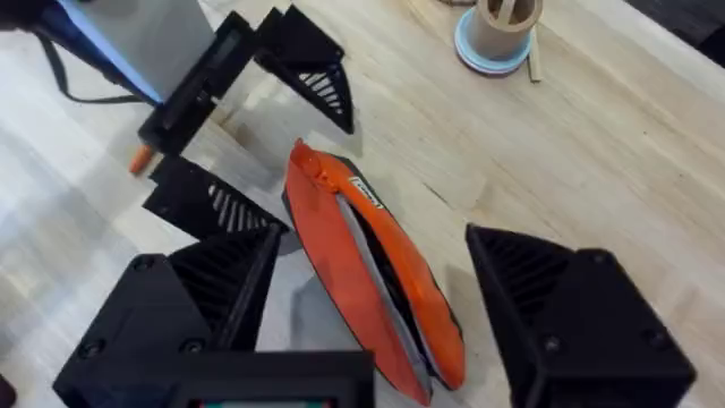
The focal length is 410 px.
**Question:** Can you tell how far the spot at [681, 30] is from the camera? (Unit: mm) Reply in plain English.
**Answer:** That's 1420 mm.

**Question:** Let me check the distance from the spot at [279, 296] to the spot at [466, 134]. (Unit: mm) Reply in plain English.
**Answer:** Approximately 243 mm.

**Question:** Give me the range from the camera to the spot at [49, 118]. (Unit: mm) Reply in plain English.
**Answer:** It's 416 mm away.

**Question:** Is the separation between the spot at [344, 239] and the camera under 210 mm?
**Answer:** No.

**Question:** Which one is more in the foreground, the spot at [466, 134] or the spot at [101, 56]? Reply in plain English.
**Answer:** The nearer one is the spot at [101, 56].

